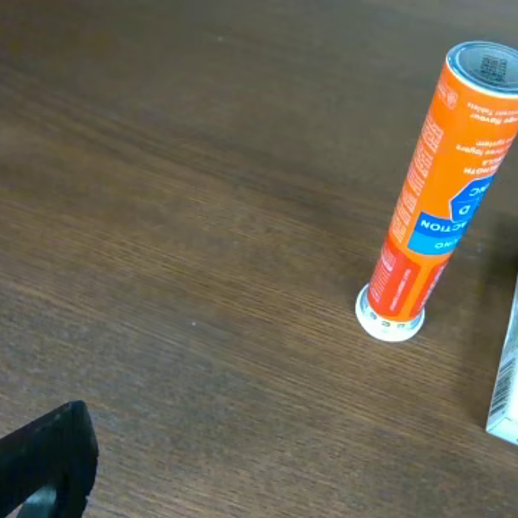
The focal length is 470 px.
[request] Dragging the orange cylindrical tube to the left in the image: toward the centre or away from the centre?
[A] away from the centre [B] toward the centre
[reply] B
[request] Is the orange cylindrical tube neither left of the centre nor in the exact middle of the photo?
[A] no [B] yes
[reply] B
